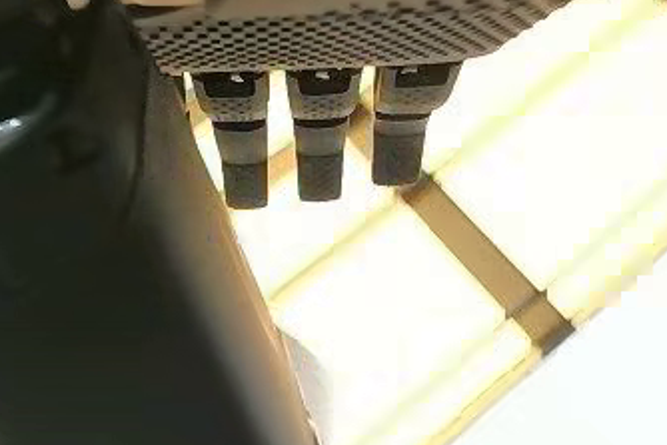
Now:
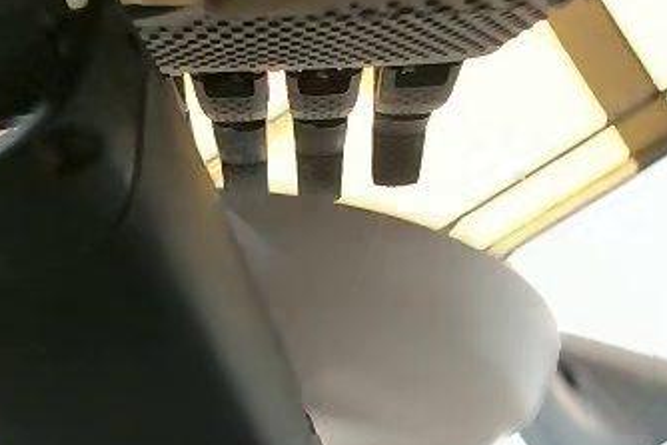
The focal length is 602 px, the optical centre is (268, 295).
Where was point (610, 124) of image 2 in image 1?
[508, 317]
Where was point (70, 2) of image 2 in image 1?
on the gripper
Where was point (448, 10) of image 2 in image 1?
on the gripper
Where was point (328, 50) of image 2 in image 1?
on the gripper
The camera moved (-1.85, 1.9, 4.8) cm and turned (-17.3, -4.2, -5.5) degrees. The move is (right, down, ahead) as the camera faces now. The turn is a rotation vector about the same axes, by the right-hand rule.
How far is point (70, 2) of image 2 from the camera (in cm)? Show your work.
In image 1: it moves with the camera, so can't triangulate
Depth by eye ≈ 5.2 cm
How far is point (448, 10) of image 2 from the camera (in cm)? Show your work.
In image 1: it moves with the camera, so can't triangulate
Depth by eye ≈ 6.6 cm
